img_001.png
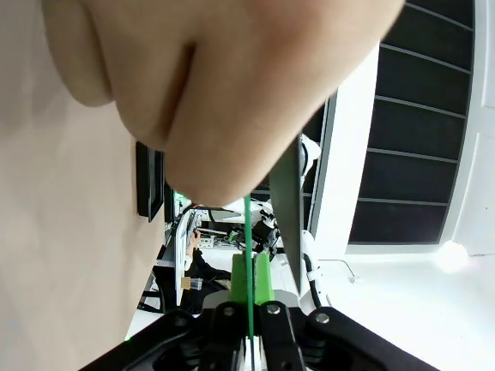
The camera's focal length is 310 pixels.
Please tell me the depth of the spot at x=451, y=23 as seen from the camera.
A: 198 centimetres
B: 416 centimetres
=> B
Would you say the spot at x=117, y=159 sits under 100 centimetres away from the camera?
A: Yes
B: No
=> A
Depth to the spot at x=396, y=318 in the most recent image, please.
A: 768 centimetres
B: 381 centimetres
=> B
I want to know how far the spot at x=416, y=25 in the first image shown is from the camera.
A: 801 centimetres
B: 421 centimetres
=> B
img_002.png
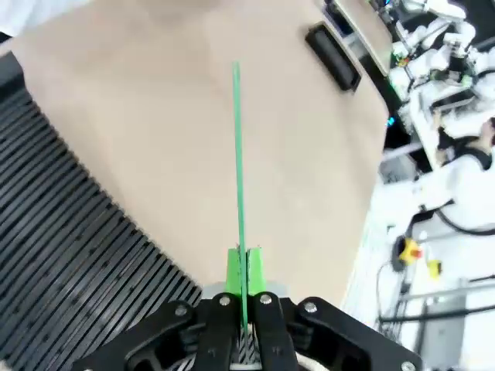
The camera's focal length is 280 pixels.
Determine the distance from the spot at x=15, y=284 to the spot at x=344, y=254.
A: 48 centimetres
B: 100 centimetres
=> A
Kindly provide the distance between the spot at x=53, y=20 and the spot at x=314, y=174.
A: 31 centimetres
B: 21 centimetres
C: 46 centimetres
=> C
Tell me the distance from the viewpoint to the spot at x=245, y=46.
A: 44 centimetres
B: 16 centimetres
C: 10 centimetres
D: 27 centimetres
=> A
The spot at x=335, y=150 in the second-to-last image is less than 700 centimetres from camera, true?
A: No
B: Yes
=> B
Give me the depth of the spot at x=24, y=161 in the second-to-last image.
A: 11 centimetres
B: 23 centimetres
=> B
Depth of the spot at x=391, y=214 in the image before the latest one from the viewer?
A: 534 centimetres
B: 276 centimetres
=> A
